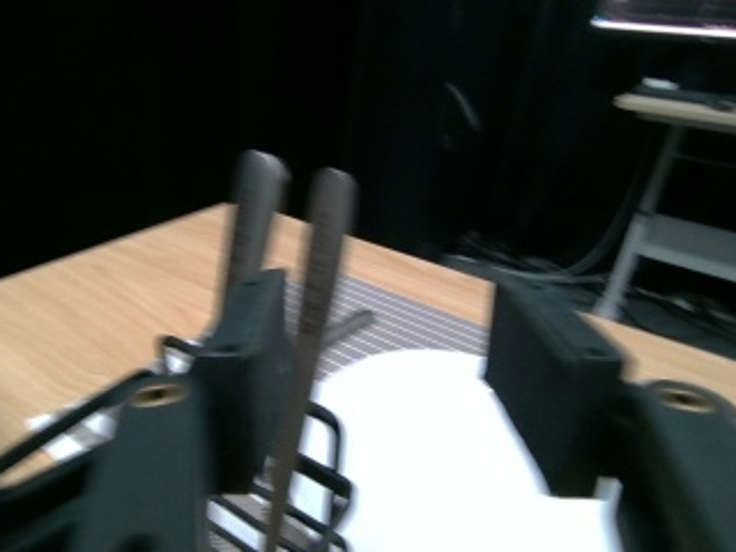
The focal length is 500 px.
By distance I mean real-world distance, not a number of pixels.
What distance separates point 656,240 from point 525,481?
157.6cm

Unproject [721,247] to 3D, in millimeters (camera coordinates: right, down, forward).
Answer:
(1060, -86, 1540)

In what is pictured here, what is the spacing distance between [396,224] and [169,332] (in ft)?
4.21

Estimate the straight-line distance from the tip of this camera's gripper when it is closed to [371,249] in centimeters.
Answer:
46.3

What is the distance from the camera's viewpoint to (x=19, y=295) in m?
0.42

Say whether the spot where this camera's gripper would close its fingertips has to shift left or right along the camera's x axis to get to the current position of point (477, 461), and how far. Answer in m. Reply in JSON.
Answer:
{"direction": "right", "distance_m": 0.062}

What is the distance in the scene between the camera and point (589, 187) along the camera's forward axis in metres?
1.88

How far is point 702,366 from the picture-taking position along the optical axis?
16.84 inches

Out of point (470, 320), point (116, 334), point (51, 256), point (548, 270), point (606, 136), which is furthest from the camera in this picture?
point (548, 270)

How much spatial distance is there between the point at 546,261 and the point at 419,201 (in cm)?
75.4

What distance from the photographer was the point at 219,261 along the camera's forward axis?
1.687 ft

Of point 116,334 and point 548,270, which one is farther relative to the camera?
point 548,270

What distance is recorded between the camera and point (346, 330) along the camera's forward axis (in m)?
0.42

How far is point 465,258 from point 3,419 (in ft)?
6.14

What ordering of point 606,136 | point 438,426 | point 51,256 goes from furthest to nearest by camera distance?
point 606,136 → point 51,256 → point 438,426

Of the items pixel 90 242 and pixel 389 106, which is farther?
pixel 389 106

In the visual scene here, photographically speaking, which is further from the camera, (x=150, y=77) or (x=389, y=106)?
(x=389, y=106)

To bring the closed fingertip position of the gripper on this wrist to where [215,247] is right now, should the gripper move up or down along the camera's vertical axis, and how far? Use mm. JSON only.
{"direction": "up", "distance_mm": 38}

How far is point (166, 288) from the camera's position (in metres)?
0.45

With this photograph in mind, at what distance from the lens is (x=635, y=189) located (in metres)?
1.78

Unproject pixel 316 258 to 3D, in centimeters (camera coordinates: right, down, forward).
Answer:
(-1.1, -0.4, 10.6)

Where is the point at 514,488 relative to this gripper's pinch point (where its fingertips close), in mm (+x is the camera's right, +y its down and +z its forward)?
(79, 115, 175)

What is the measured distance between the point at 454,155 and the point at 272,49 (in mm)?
652

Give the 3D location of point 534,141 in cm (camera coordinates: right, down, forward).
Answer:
(63.8, -51.7, 194.4)

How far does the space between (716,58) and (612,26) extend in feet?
1.02

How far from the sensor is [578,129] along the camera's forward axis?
1.84 m

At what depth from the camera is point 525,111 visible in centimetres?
193.1
